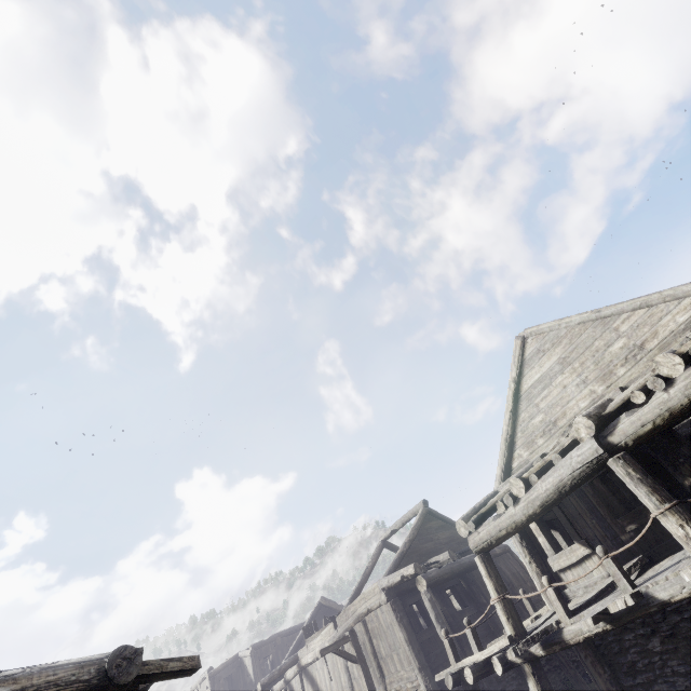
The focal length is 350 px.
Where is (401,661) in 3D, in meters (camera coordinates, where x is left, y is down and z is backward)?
(-2.13, 12.11, -13.25)

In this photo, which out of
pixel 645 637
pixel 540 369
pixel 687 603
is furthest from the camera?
pixel 540 369

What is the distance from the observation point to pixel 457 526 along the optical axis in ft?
31.8

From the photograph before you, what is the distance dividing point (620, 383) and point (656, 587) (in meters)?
4.64

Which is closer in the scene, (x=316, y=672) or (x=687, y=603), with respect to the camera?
(x=687, y=603)

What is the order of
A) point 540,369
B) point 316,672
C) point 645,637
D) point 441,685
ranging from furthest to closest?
point 316,672 → point 441,685 → point 540,369 → point 645,637

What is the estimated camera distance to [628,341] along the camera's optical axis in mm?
8695

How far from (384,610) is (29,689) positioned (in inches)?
567

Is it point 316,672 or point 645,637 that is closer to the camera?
point 645,637

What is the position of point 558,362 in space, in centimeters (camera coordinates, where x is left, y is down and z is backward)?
(-622, 49, -1008)

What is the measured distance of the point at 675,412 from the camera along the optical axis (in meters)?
6.14

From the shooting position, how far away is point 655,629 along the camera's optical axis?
294 inches

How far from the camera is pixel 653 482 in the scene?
6.21m

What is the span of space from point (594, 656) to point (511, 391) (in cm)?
665

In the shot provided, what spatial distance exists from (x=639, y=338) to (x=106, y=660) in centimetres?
1142

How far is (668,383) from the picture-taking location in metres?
6.27

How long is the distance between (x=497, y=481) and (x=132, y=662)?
10721 mm

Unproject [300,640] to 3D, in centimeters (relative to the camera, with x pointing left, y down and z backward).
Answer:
(305, 2011, -2353)

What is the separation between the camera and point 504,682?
44.2 ft

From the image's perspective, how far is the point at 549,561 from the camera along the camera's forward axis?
950 cm

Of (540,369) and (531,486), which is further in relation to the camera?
(540,369)

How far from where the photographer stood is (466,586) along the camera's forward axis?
53.4 feet

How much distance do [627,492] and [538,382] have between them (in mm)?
3871
